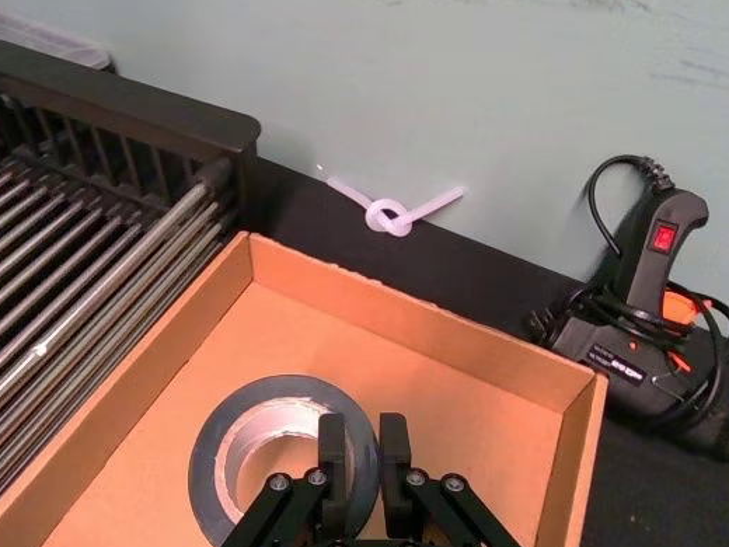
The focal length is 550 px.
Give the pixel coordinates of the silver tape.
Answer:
(258, 453)

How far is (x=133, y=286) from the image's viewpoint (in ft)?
0.812

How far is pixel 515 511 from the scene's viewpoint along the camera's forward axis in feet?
0.830

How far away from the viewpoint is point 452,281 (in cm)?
34.6

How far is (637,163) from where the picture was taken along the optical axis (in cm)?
28.0

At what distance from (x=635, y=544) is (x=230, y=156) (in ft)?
0.866

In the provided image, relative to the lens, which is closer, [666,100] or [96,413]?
[96,413]

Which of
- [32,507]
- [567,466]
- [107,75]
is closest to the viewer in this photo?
[32,507]

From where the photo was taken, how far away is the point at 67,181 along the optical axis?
1.205 ft

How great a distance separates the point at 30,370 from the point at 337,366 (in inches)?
5.81

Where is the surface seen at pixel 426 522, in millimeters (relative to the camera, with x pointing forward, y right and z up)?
(148, 16, -66)

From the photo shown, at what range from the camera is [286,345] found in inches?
11.98

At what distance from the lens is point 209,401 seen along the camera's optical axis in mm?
279

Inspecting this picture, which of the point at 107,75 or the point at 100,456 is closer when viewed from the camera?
the point at 100,456

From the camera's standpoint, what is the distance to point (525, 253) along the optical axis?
1.173 feet

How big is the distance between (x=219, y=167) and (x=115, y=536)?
17.7 centimetres

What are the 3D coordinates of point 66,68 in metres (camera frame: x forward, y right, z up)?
(0.326, -0.182, 0.126)

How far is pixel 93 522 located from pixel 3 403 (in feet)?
0.249
